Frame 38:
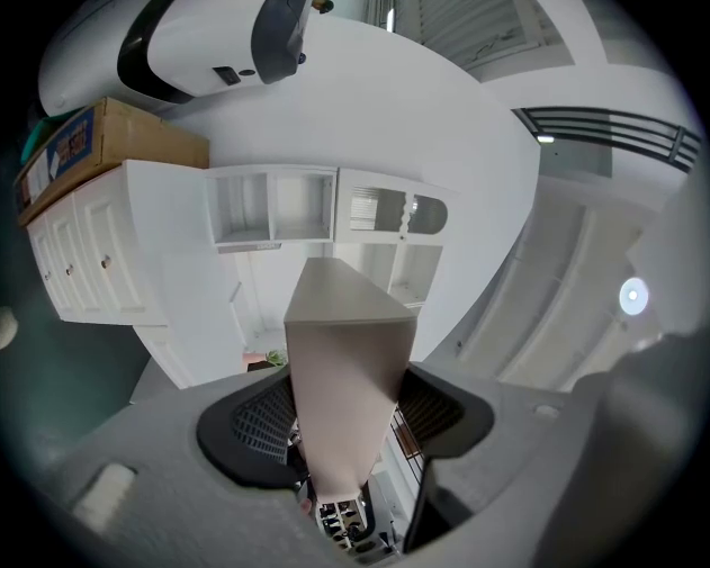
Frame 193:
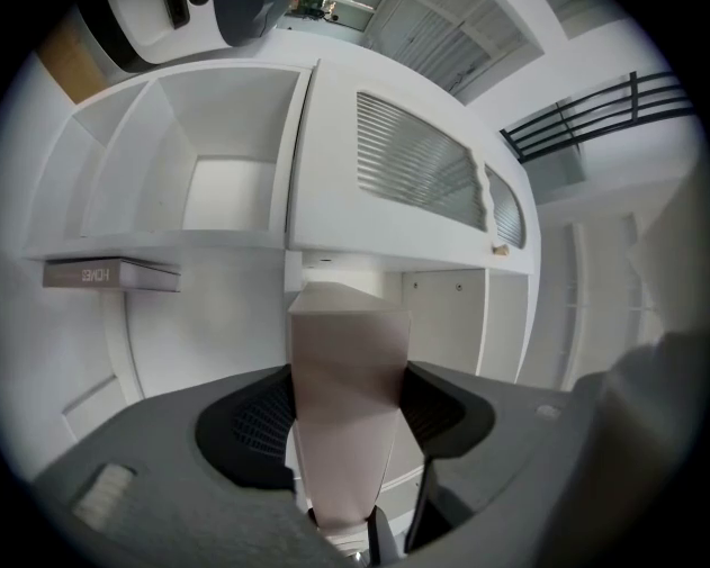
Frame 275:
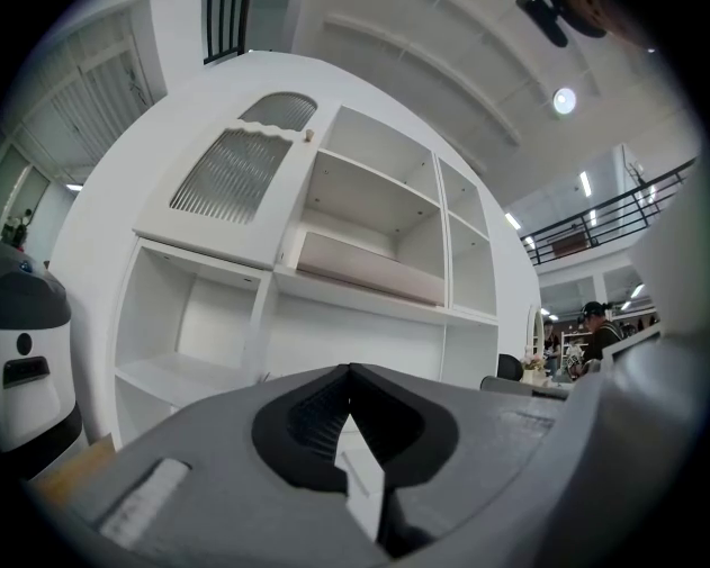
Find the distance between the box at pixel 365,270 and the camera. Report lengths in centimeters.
30

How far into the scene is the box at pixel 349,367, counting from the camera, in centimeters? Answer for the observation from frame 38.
8

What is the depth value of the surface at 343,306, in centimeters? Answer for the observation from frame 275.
56

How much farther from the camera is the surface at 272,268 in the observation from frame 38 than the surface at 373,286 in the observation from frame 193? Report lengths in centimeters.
49

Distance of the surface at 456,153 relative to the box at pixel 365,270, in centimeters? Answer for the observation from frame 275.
192

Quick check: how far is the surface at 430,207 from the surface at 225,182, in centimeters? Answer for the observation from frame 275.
55

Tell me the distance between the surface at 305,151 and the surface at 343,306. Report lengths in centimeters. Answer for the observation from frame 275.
45

